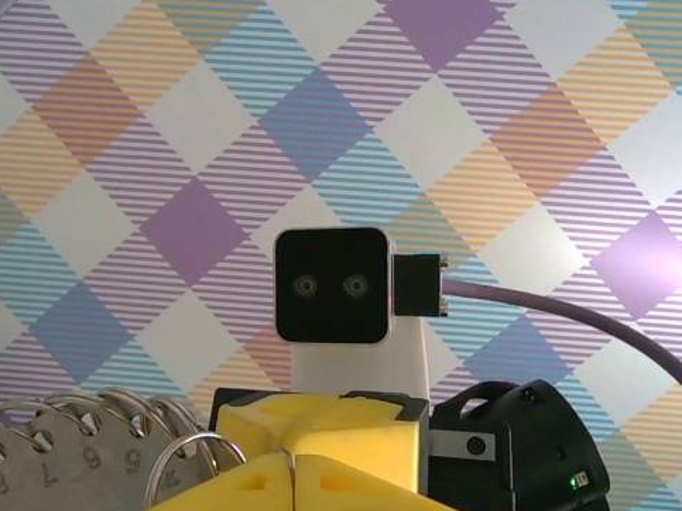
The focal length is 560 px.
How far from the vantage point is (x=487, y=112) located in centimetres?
60.8

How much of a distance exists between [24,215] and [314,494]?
0.629 metres

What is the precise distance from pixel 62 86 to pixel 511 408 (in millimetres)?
561

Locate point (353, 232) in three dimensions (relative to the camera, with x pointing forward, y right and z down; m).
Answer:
(0.201, 0.004, -0.008)

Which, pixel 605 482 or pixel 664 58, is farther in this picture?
pixel 664 58

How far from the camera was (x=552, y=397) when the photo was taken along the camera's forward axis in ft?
0.834

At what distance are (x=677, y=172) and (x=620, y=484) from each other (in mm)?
356

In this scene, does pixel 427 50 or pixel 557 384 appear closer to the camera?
pixel 427 50

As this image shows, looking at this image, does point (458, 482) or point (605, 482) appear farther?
point (605, 482)

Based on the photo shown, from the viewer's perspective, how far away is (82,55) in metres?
0.580

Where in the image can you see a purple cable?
(595, 316)

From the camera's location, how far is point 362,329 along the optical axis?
0.199 m

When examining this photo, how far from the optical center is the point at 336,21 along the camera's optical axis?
1.939 feet

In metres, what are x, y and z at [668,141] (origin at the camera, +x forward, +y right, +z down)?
(0.620, 0.344, -0.119)

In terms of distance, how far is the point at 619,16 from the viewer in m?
0.603

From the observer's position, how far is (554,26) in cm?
60.1

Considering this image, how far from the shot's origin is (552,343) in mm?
638

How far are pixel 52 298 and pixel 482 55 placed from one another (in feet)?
1.767
